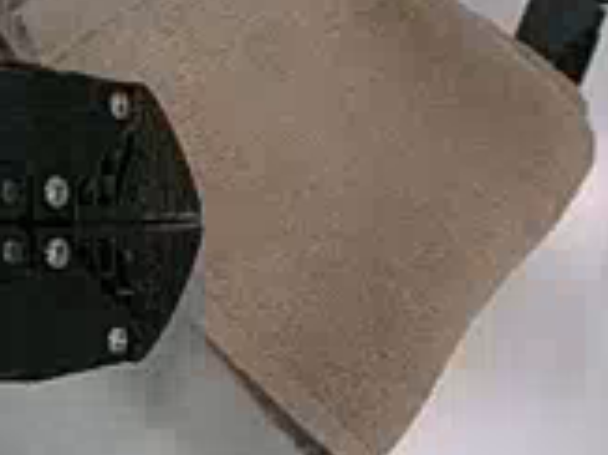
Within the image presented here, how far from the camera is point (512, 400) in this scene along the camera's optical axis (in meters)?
0.391

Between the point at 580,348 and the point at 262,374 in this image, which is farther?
the point at 580,348

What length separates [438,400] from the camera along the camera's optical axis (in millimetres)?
356

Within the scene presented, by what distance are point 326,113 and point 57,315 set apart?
0.159m

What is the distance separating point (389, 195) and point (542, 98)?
8.5 centimetres

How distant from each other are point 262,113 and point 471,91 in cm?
9.2

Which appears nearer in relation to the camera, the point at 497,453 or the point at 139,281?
the point at 139,281

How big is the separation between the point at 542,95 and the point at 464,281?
0.090 m

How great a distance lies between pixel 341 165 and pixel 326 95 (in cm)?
2.7

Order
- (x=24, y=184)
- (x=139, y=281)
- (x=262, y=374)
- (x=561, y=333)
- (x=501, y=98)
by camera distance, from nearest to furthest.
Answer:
(x=24, y=184) → (x=139, y=281) → (x=262, y=374) → (x=501, y=98) → (x=561, y=333)

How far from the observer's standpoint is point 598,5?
333mm

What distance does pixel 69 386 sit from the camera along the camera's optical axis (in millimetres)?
256

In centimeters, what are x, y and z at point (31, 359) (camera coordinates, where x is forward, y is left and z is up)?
(16.1, 4.8, -2.4)

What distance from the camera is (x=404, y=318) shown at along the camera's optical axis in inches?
12.01

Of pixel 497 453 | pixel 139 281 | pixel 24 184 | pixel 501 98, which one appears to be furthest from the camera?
pixel 497 453

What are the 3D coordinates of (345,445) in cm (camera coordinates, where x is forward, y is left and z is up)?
(28.8, -1.5, -7.7)

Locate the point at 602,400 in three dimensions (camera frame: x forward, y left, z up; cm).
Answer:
(44.5, -17.1, -10.1)

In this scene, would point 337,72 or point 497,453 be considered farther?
point 497,453

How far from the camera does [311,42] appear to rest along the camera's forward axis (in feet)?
1.002

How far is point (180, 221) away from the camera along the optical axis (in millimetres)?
203

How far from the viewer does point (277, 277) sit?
11.31 inches

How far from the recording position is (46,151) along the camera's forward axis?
16.5 centimetres
